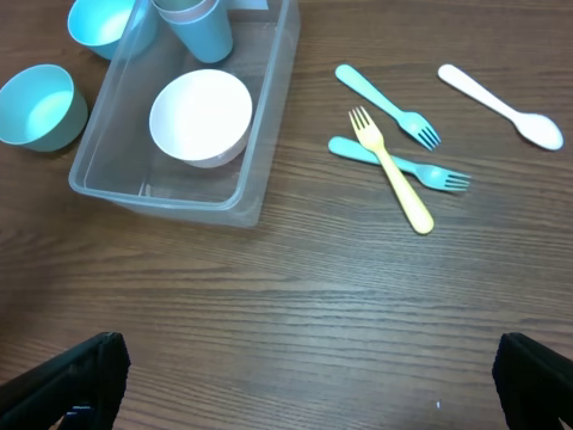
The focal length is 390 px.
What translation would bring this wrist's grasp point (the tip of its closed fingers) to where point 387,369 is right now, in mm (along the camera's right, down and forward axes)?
(93, 114, 272)

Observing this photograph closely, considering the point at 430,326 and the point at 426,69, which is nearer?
the point at 430,326

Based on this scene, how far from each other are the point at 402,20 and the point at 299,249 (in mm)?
325

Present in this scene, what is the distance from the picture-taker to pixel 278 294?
16.25 inches

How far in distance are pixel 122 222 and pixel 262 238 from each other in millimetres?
180

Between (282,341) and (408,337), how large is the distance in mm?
126

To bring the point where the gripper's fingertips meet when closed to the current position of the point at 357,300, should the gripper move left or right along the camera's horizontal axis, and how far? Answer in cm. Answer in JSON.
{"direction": "right", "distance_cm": 6.9}

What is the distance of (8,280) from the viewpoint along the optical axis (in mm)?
491

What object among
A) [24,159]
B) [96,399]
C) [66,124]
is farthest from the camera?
[24,159]

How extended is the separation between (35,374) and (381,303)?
350 mm

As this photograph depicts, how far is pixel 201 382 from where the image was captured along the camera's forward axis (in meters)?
0.401

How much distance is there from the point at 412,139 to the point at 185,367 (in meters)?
0.351

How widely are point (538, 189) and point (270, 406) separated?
351mm

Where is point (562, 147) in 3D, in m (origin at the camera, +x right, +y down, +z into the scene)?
(0.294, -0.072, 0.395)

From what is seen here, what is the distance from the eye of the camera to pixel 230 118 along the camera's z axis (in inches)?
18.12

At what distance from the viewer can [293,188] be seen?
1.472 ft

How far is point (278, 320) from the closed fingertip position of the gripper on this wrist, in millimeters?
318

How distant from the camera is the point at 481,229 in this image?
388mm

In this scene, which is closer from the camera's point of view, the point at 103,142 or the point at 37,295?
the point at 103,142

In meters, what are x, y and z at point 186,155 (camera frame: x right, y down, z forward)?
(-0.111, -0.066, 0.440)

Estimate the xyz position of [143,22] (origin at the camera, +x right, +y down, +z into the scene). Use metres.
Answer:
(-0.167, -0.227, 0.460)

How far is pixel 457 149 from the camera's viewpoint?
1.377 ft

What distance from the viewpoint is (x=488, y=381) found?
34.4cm

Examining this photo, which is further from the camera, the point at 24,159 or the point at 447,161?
the point at 24,159

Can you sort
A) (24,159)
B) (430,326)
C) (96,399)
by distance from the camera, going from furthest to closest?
(24,159) → (430,326) → (96,399)

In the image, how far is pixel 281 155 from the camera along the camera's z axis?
465 millimetres

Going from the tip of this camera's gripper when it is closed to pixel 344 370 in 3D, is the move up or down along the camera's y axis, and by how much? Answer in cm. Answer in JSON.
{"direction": "down", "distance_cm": 11.7}
